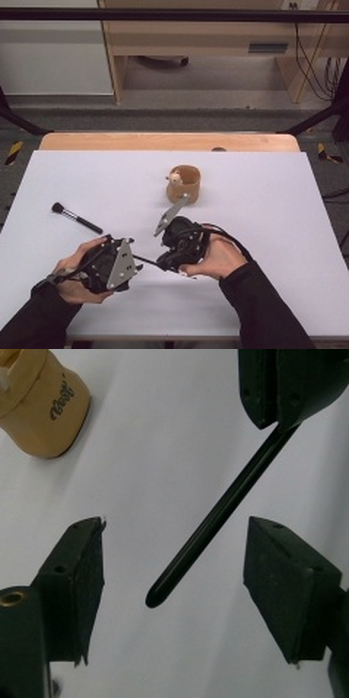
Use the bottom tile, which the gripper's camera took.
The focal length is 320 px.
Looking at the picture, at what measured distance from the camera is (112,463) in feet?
0.809

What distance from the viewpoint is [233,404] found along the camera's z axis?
216 mm

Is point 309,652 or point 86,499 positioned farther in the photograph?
point 86,499

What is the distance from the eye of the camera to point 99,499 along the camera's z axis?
0.784 ft

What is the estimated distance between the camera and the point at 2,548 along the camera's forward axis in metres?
0.271

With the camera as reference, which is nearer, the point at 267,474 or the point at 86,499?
the point at 267,474

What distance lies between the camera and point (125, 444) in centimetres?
24.8

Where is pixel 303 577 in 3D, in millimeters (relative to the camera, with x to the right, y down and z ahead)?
(28, 12, 73)

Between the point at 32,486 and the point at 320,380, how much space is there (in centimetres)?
25.8

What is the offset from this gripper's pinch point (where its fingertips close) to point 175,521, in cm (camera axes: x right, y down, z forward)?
(0.1, -0.8, 9.0)

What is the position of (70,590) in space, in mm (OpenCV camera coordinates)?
(-23, 15, 68)

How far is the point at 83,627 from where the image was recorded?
0.075 m

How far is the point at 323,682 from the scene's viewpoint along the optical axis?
0.139 m

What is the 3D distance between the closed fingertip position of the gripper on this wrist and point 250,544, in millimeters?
27

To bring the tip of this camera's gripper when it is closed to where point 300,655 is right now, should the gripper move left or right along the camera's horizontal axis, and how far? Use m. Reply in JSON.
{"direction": "right", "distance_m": 0.031}

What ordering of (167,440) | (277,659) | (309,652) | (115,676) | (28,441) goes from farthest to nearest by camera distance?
1. (28,441)
2. (167,440)
3. (115,676)
4. (277,659)
5. (309,652)

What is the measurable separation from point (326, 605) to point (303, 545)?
0.017 meters

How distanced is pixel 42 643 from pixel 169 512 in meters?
0.158

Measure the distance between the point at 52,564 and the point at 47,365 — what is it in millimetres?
224

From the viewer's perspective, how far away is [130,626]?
0.190 metres

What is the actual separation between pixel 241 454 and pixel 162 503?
0.059 meters

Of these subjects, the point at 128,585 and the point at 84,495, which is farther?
the point at 84,495

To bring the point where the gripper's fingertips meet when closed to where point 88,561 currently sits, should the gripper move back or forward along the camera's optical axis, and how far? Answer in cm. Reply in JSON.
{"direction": "back", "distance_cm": 3.1}

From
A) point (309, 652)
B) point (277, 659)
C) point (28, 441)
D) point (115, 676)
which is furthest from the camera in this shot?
point (28, 441)

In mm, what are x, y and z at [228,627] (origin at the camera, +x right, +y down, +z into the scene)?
(28, 54, 166)

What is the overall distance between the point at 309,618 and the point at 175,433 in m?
0.180

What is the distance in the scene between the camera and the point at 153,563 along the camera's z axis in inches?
7.84
